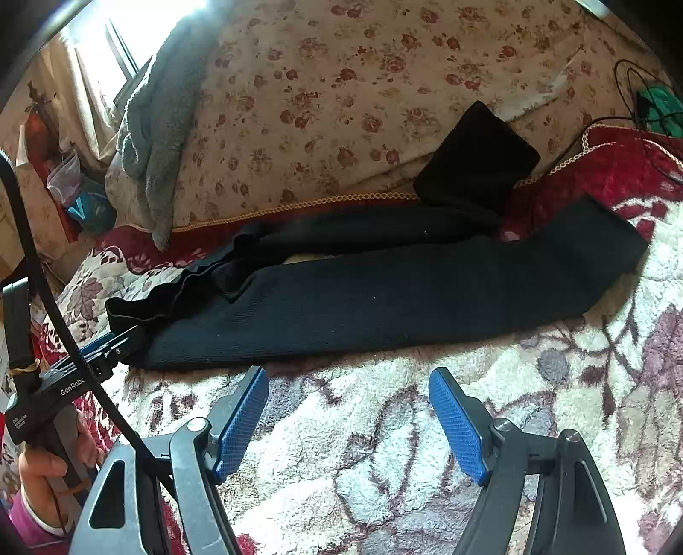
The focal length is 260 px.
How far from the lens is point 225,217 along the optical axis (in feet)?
1.478

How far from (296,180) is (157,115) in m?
0.437

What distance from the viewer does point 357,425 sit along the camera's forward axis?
151mm

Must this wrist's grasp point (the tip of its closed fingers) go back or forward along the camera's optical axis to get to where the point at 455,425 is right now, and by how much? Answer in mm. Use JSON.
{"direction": "back", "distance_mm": 46}

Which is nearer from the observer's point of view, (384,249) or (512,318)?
(512,318)

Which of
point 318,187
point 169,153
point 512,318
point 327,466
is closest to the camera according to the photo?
point 327,466

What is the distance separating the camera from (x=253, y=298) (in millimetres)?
243

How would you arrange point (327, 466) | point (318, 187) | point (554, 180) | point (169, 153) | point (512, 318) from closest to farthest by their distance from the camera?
point (327, 466) < point (512, 318) < point (554, 180) < point (318, 187) < point (169, 153)

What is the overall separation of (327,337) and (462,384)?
10.0cm

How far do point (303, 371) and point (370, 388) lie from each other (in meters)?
0.053

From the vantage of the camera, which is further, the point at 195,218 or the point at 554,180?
the point at 195,218

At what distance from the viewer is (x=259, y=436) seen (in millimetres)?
162

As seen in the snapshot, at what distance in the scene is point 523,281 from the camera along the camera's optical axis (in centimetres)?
17.6

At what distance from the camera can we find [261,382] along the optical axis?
0.349 ft

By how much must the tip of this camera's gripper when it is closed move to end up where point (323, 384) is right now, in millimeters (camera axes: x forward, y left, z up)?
(48, 16, -21)

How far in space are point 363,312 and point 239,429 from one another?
0.443 feet

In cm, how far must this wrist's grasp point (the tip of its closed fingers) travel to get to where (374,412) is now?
4.6

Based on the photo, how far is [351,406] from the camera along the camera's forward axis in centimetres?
16.0

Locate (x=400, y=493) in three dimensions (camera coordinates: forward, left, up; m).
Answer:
(0.117, -0.031, -0.108)

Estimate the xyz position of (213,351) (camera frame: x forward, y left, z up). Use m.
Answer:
(0.210, 0.116, -0.044)

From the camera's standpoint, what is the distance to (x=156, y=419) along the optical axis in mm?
195

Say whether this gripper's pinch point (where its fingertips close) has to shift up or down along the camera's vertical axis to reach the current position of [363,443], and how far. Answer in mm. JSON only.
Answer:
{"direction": "down", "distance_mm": 50}

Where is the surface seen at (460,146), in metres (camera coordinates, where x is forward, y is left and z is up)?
(0.251, -0.138, 0.185)

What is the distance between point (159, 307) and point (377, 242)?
259mm

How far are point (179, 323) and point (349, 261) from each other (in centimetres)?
20.2

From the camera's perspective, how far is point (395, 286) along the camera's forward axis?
0.688 ft

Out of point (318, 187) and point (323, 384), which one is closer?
point (323, 384)
